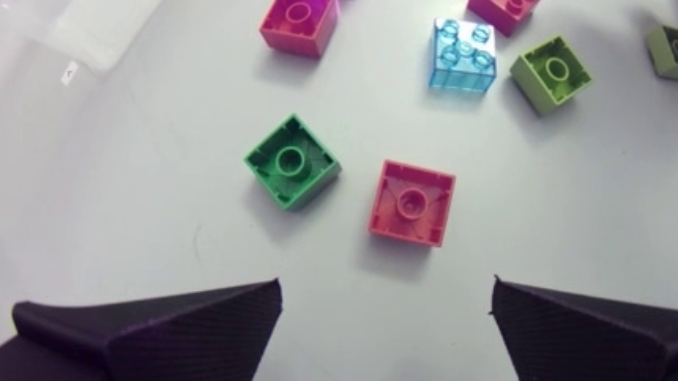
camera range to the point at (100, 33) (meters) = 0.21
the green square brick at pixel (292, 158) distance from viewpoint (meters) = 0.17
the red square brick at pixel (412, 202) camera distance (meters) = 0.16
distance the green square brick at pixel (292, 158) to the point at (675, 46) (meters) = 0.26
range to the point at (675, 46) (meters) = 0.14
